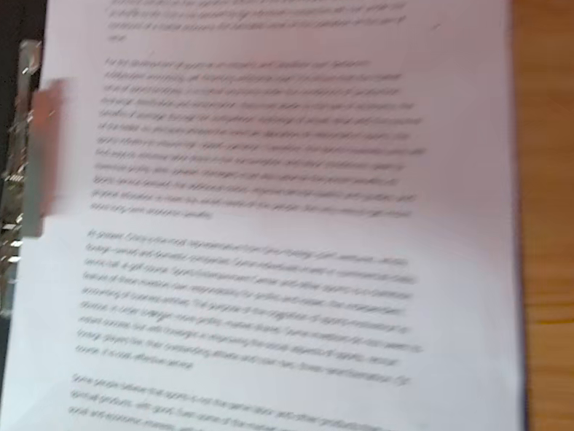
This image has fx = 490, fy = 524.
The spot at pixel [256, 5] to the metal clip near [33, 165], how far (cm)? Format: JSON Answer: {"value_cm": 13.5}
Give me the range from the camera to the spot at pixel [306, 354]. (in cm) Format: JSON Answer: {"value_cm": 22.7}
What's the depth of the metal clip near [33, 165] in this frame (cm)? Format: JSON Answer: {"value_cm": 22.4}
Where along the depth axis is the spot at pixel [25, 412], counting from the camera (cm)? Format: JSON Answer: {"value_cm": 21.0}
